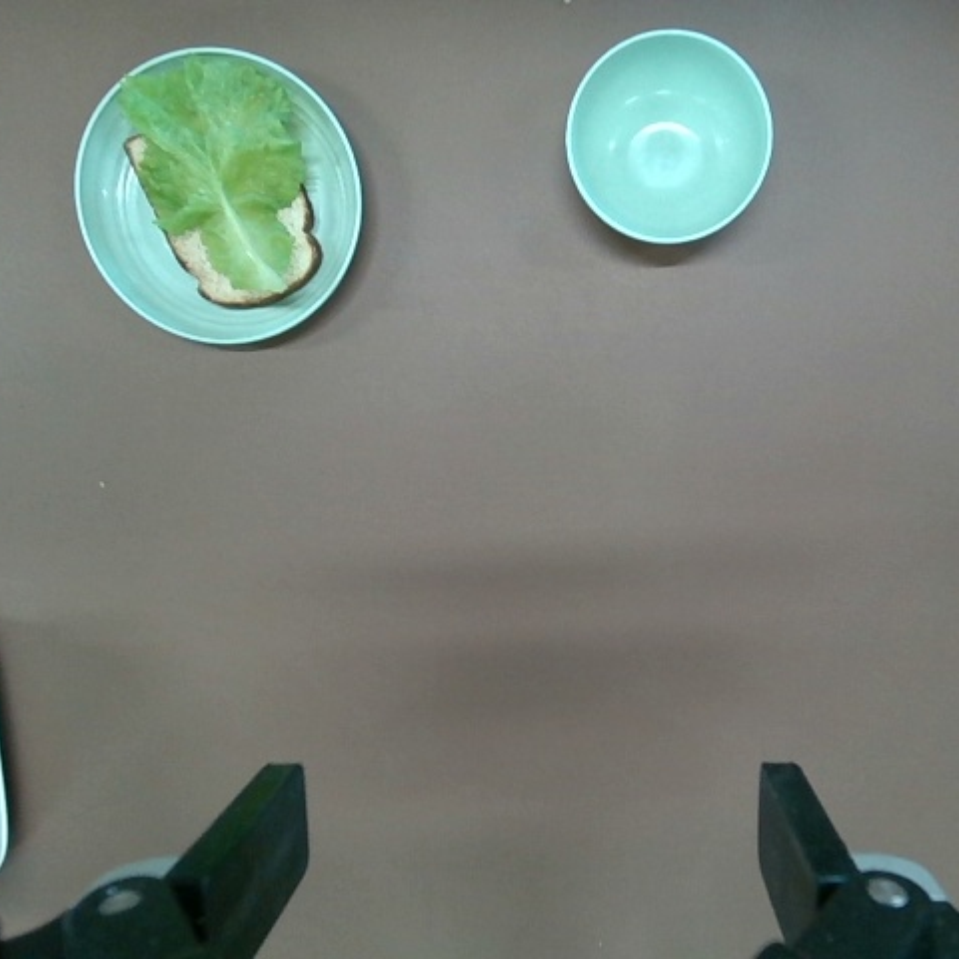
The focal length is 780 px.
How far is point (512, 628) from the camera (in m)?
0.605
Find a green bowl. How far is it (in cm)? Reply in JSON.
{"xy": [668, 138], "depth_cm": 54.5}
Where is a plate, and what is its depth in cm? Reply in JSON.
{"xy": [126, 244], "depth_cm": 55.1}
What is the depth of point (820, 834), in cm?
12.1
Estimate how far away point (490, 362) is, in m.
0.578
